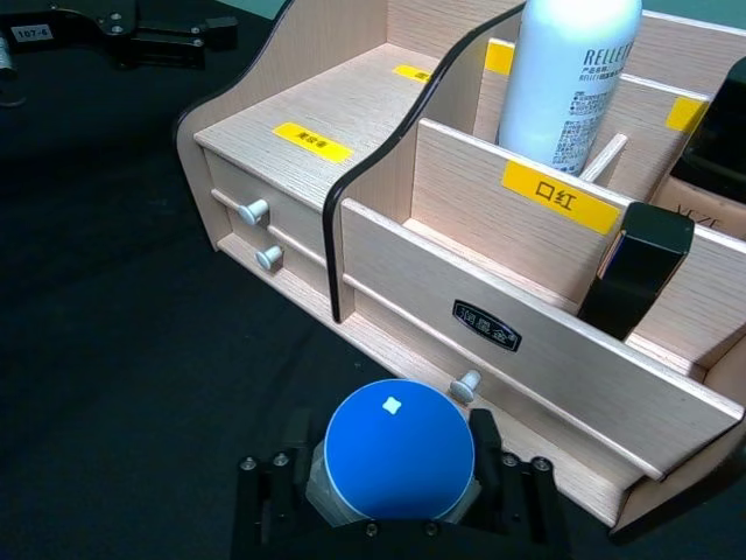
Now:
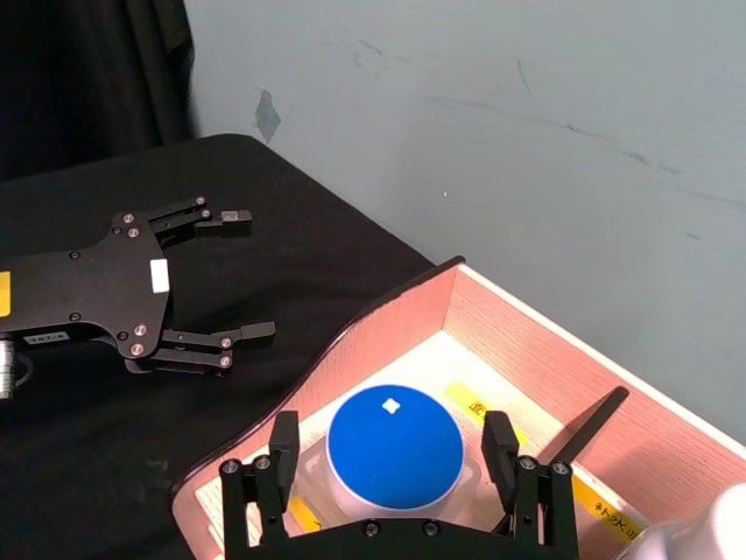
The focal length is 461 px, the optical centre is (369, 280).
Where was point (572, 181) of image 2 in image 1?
out of view
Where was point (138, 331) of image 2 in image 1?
[114, 17]
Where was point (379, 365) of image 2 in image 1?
[334, 61]
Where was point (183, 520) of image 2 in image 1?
[188, 166]
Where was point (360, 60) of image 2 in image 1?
out of view
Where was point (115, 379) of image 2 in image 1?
[103, 159]
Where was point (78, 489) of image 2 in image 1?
[92, 223]
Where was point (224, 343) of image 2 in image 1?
[193, 30]
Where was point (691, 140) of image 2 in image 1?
out of view
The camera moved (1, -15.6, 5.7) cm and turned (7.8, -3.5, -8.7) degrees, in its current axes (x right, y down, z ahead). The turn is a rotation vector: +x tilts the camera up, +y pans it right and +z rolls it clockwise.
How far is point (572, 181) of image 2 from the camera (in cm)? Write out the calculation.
Same point in image 1: out of view, so can't triangulate
Estimated depth: about 34.6 cm
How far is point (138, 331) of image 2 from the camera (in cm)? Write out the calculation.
Same point in image 1: (114, 17)
Lens distortion: small
Without the rotation = (114, 17) rotated by (-7.8, 3.5, 8.7) degrees = (199, 71)
Shift in y = 71 - 331 = -260 px
Pixels from centre = 71 - 280 = -209 px
Depth = (focal length * move down - pixels from centre * move ahead) / shift = (461 * (-15.6) - (-209) * 5.7) / (-260) = (-7191.6 - (-1191.3)) / (-260) = -6000.3 / (-260) = 23.1 cm
